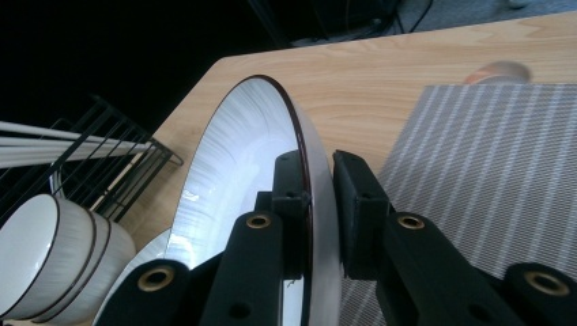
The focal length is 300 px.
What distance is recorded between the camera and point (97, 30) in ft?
3.192

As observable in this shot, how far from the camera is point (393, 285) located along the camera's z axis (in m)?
0.067

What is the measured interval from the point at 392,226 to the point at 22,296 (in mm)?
318

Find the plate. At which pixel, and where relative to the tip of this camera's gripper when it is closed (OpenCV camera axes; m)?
[232,170], offset (-0.049, -0.001, 0.103)

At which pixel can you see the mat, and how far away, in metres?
(490, 163), 0.215 metres

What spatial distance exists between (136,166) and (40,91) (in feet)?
2.207

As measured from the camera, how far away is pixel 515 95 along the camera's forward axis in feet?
0.779

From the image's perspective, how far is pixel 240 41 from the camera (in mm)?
1423

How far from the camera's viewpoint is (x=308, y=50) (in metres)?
0.470

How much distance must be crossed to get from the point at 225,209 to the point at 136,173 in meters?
0.337

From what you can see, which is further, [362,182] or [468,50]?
[468,50]

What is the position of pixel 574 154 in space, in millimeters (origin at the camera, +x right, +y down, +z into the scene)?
(186, -5, 191)

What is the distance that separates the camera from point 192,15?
122.0cm

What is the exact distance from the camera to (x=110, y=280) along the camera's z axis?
302 millimetres

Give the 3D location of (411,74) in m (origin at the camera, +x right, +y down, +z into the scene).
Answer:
(0.133, -0.095, 0.316)

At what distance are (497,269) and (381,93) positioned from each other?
0.670 ft

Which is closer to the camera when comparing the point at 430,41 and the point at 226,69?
the point at 430,41

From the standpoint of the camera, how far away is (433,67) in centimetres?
30.4

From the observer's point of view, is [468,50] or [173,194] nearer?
[468,50]
